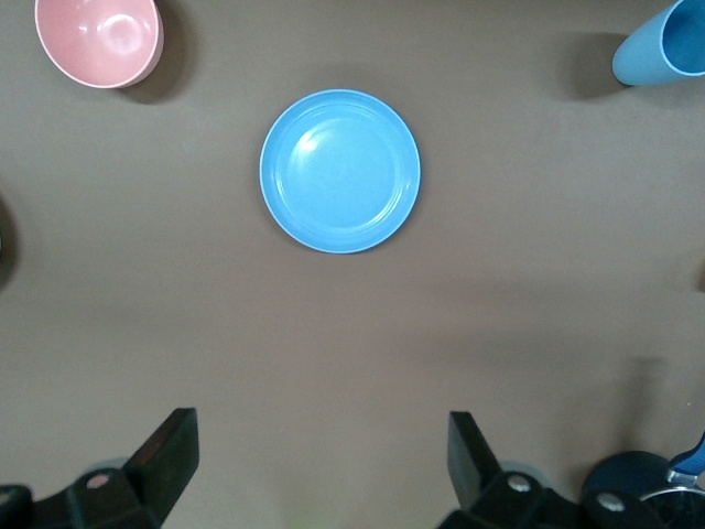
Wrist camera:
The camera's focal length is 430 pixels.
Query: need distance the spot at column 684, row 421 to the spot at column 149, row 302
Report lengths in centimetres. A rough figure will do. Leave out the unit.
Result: 78
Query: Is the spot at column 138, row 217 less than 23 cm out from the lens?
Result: no
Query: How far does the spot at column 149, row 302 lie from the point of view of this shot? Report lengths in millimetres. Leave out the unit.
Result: 587
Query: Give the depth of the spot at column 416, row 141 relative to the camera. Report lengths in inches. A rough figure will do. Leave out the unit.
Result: 21
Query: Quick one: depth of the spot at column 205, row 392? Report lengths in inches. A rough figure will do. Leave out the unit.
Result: 24
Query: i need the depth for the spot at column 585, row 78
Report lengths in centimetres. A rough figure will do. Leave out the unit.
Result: 52
